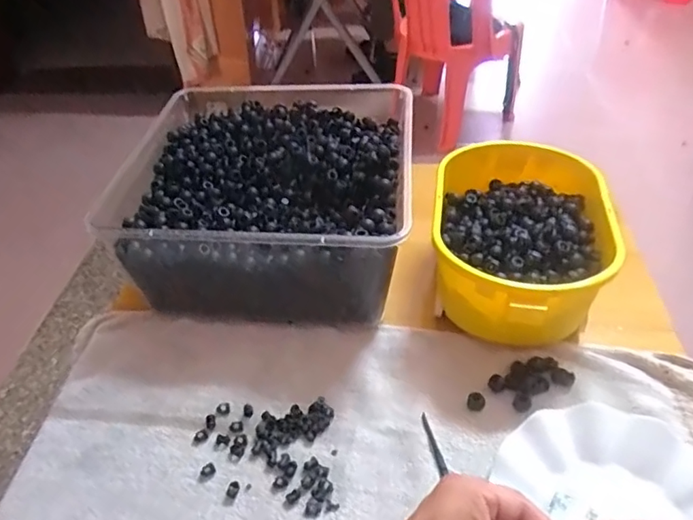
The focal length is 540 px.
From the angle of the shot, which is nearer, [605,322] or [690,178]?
[605,322]

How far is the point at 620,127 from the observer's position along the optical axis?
77.95 inches

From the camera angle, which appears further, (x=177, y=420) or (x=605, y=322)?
(x=605, y=322)

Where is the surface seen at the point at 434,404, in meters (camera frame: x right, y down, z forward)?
(0.078, 0.130, 0.496)

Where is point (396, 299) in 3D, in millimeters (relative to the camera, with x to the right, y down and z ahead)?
(67, 53, 745)

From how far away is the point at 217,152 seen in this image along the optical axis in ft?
2.079

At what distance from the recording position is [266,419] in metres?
0.486

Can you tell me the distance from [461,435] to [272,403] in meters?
0.171

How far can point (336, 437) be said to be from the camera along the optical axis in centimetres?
47.7

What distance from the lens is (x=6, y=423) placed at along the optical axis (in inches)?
41.19

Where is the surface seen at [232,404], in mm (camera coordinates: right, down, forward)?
(-107, 136, 503)

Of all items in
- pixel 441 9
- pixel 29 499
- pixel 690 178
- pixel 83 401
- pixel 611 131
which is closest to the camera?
pixel 29 499

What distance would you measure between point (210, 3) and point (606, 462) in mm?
2156

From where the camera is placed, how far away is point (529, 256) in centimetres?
52.8

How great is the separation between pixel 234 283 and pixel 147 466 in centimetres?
18.8

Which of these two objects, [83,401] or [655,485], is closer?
[655,485]

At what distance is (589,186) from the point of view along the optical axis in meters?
0.600

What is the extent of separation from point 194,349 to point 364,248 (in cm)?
23.0

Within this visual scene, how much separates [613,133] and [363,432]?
73.13 inches

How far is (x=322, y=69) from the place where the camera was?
224.6 centimetres

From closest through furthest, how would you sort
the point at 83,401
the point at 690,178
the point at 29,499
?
the point at 29,499, the point at 83,401, the point at 690,178

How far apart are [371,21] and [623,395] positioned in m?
2.093

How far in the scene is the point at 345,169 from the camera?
595 mm
